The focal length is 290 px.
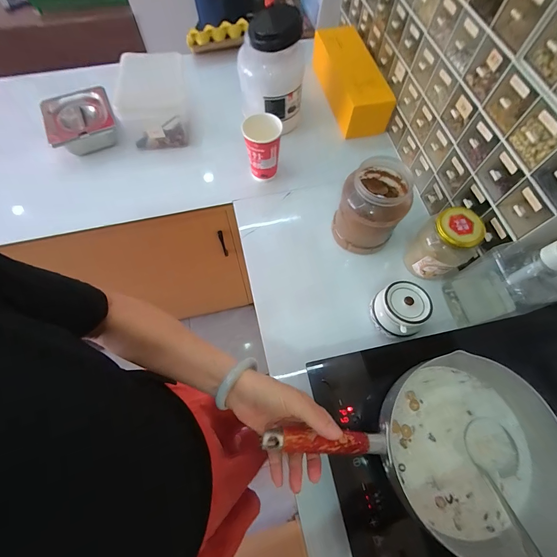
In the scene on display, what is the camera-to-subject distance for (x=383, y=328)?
21.54 inches

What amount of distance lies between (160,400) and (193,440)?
0.285ft

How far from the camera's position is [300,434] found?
0.331 m

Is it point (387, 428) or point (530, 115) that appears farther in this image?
point (530, 115)

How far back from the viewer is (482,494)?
387 millimetres

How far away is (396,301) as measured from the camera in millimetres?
526

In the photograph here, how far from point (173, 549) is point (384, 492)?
376 millimetres

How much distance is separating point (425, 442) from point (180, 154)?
2.775ft

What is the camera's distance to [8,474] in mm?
401

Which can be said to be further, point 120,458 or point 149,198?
point 149,198

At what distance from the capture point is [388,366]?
0.474 meters

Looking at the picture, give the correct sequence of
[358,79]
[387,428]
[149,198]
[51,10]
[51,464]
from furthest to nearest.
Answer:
[51,10] > [149,198] > [358,79] > [51,464] > [387,428]

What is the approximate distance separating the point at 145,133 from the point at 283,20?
16.59 inches

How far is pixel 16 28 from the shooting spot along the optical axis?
1726 millimetres

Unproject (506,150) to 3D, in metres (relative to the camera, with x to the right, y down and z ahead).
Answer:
(0.380, -0.214, 0.486)

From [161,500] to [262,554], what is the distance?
0.675m

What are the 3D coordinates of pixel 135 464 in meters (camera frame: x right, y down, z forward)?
(-0.226, 0.293, 0.459)

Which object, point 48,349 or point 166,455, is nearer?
point 48,349

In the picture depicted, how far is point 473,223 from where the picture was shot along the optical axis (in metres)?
0.521

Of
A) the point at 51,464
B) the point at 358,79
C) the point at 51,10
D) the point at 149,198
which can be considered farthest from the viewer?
the point at 51,10

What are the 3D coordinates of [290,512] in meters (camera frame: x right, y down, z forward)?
(0.046, 0.914, 1.138)

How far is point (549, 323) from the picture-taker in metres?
0.549

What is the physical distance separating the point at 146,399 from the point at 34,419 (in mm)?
150
